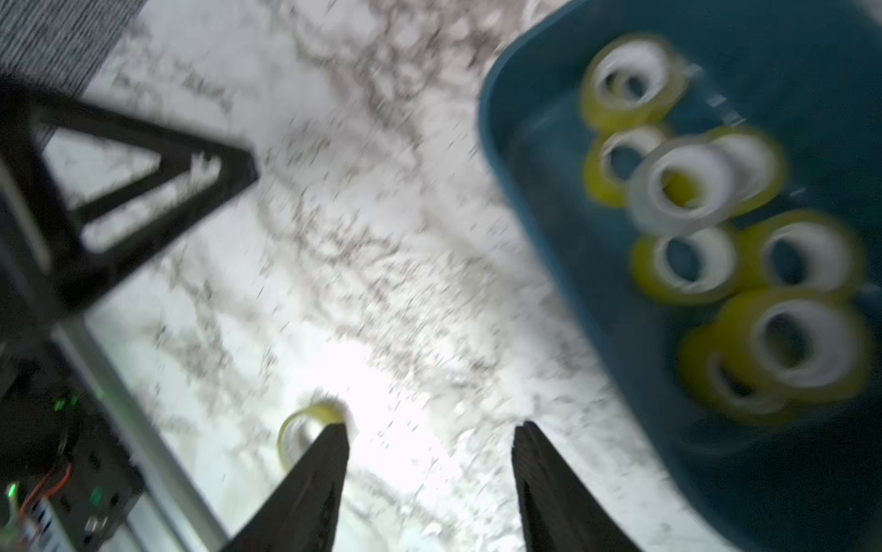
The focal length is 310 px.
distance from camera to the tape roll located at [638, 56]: 18.5 centimeters.
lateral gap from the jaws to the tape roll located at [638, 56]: Right by 12.3 centimeters.
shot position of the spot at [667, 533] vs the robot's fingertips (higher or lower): Lower.
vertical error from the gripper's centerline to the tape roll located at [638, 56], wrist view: Up by 11.2 centimeters.
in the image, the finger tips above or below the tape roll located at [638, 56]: Below.
